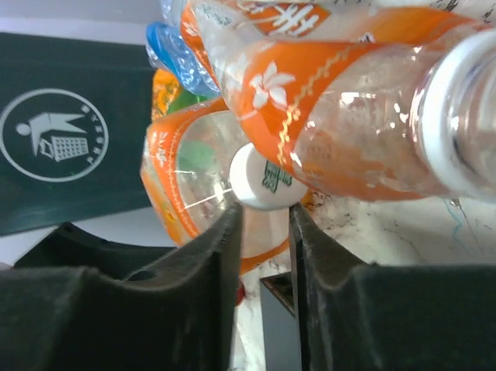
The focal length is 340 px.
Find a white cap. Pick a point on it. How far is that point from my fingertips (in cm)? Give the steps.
Where the fingertips would meet: at (266, 210), depth ≈ 14.9 cm
White cap: at (262, 187), depth ≈ 13.3 cm
Forward = object depth - fingertip depth = 13.3 - 14.9 = -1.6 cm
Right of the fingertips ≈ -0.1 cm
Down from the fingertips ≈ -1.1 cm
Total distance = √(forward² + right² + down²) = √((-1.6)² + (-0.1)² + (-1.1)²) = 1.9 cm
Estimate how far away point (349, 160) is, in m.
0.073
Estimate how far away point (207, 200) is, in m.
0.150
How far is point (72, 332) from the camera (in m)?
0.036
